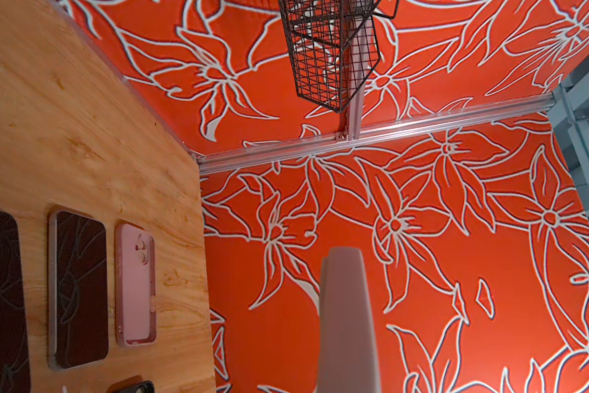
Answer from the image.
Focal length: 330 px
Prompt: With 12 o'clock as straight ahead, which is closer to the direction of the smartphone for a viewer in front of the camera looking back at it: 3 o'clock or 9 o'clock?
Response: 3 o'clock

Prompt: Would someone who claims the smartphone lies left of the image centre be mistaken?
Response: no

